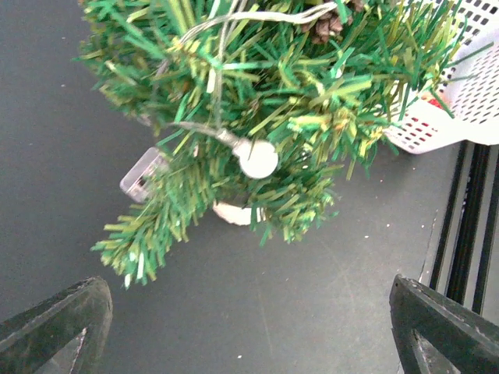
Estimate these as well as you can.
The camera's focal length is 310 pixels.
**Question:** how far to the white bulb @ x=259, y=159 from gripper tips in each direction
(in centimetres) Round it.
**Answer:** 0 cm to the right / 3 cm up / 4 cm forward

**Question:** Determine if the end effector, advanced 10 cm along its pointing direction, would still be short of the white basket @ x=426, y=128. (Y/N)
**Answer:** Y

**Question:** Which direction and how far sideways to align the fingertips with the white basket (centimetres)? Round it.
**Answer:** 17 cm to the right

